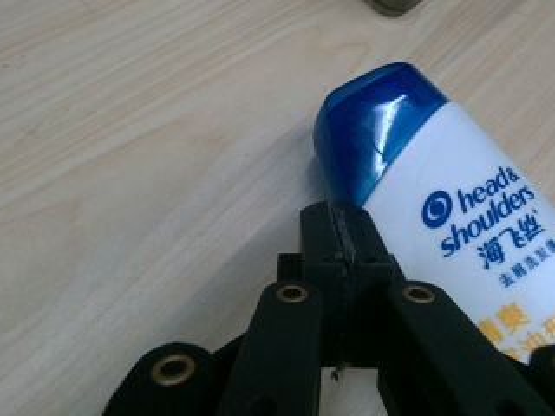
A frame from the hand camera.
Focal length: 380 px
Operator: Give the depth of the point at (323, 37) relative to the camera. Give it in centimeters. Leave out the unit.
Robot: 16.5
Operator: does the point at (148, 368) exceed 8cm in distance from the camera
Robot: Nope
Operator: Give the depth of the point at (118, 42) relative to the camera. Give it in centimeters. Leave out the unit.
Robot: 15.5
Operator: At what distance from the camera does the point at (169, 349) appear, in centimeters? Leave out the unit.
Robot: 6.1
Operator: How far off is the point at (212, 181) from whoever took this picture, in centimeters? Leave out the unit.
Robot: 13.1
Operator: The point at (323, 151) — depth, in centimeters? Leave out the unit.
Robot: 10.3
